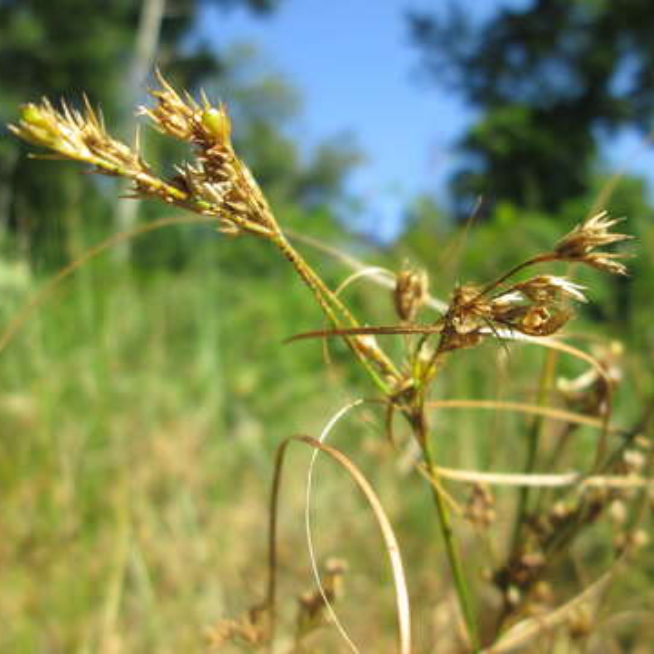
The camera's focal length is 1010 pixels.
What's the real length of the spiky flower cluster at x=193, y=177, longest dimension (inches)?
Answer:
0.6 inches
